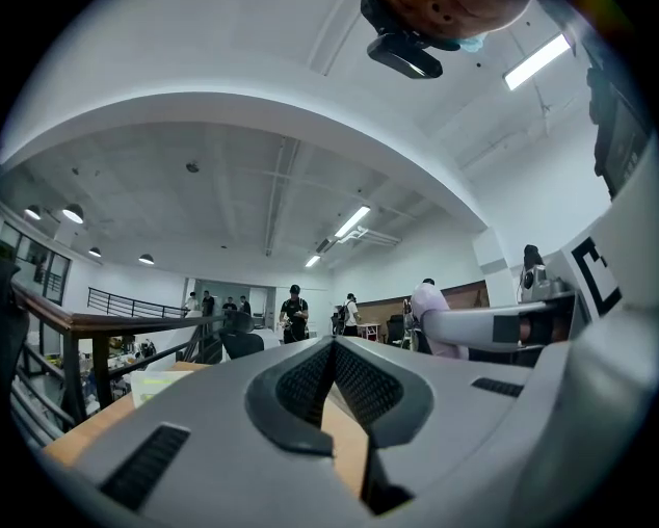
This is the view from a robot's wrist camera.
The camera sees point (389, 147) at a depth of 0.9 m.
From the viewpoint of this photo, point (282, 159) is 2.1 m away.
Point (233, 323) sits 1.1 m from the camera.
Point (240, 217) sits 3.5 m from the camera.
